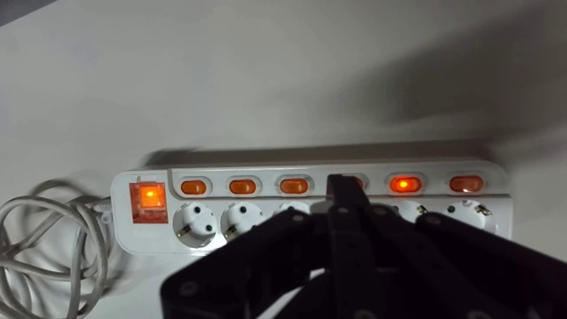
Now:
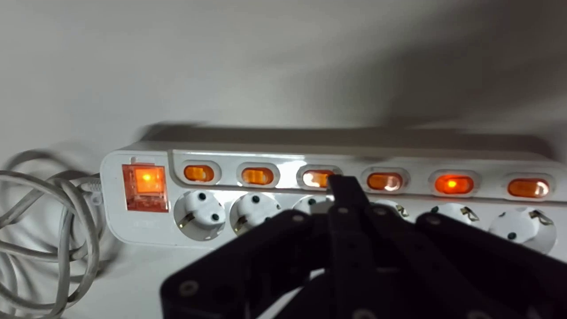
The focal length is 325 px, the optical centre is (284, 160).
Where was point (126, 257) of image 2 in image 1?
[131, 274]
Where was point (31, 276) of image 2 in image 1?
[44, 297]
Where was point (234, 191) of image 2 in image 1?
[224, 201]
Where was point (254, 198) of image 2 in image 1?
[241, 209]
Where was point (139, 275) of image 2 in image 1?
[143, 290]
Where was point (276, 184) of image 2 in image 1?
[259, 193]
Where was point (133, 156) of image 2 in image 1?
[139, 175]
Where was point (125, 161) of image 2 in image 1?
[132, 180]
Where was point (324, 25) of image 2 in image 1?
[293, 64]
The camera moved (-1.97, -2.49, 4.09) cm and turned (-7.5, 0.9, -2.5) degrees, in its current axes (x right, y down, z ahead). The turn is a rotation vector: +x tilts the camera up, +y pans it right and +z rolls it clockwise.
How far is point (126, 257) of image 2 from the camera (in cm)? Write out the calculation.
Same point in image 1: (131, 274)
Lens distortion: small
Corrected for the turn = (131, 274) rotated by (7.5, -0.9, 2.5) degrees = (126, 222)
Parallax in y = 222 − 257 = -35 px
Pixels from centre = 222 − 160 = 62 px
Depth = (focal length × move down − pixels from centre × move ahead) / parallax = (325 × (-2.49) − 62 × 4.09) / (-35) = (-809.25 − 253.58) / (-35) = -1062.83 / (-35) = 30.4 cm
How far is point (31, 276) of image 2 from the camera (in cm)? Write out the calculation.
Same point in image 1: (44, 297)
Lens distortion: small
Corrected for the turn = (44, 297) rotated by (7.5, -0.9, 2.5) degrees = (42, 240)
Parallax in y = 240 − 276 = -36 px
Pixels from centre = 240 − 160 = 80 px
Depth = (focal length × move down − pixels from centre × move ahead) / parallax = (325 × (-2.49) − 80 × 4.09) / (-36) = (-809.25 − 327.2) / (-36) = -1136.45 / (-36) = 31.6 cm
